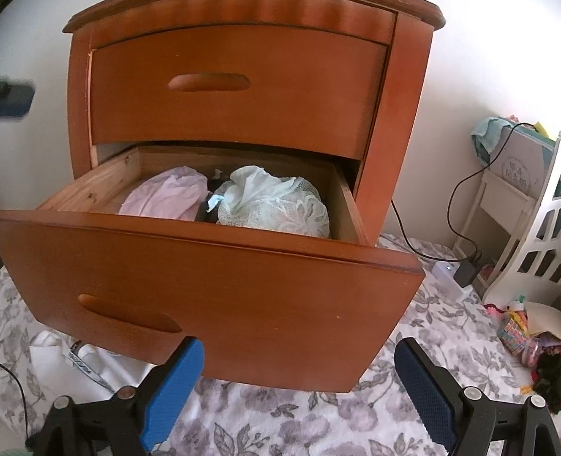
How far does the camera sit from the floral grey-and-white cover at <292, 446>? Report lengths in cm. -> approx. 23.5 centimetres
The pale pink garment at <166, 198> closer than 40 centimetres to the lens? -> yes
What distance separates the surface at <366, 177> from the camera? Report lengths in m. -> approx. 0.298 metres
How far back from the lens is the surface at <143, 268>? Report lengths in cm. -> approx. 13.9 centimetres
